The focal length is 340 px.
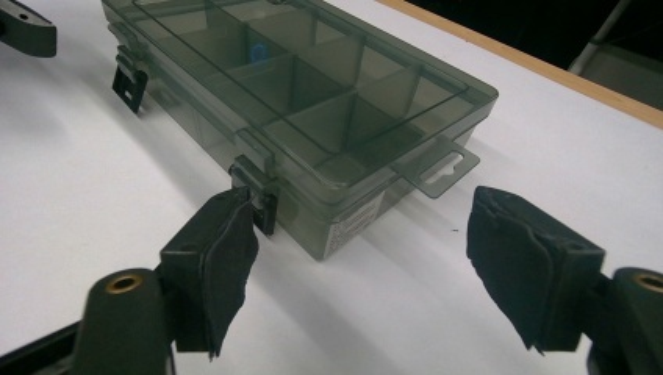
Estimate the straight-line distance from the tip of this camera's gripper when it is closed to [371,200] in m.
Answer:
0.033

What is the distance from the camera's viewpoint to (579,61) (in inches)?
51.50

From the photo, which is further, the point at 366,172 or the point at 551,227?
the point at 366,172

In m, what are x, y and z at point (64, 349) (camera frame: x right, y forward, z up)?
(-0.043, 0.055, -0.026)

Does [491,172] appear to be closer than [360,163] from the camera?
No

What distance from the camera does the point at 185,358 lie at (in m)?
0.117

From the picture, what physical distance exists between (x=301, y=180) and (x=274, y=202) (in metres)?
0.024

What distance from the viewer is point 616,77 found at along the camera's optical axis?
4.217 feet

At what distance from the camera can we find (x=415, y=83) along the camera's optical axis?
0.213 metres

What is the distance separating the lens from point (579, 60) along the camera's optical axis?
51.50 inches

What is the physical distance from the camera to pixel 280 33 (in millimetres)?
242

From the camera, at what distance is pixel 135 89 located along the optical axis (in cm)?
19.2

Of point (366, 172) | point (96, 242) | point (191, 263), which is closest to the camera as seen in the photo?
point (191, 263)

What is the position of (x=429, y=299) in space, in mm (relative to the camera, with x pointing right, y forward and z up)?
(43, 147, -49)

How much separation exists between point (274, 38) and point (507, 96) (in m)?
0.196

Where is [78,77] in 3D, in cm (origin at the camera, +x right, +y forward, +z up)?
(-16.7, 22.4, 7.3)

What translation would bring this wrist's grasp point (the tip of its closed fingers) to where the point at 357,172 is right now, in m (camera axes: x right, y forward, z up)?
(0.001, 0.008, 0.012)

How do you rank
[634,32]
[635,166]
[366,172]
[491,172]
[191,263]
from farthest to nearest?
[634,32] > [635,166] > [491,172] > [366,172] > [191,263]

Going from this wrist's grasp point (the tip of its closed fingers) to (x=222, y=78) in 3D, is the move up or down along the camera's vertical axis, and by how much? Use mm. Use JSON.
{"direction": "up", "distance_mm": 56}

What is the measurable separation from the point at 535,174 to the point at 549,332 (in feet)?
0.586

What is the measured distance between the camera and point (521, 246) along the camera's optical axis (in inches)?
2.91

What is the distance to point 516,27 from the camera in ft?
4.544

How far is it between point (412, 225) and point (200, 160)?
11.9cm

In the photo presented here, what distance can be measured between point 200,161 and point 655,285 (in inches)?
7.19

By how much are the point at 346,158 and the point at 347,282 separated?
0.057 meters

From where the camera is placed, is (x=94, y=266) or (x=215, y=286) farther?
(x=94, y=266)

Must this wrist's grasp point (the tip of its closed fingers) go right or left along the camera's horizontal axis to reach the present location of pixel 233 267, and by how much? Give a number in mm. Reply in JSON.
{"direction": "left", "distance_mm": 31}
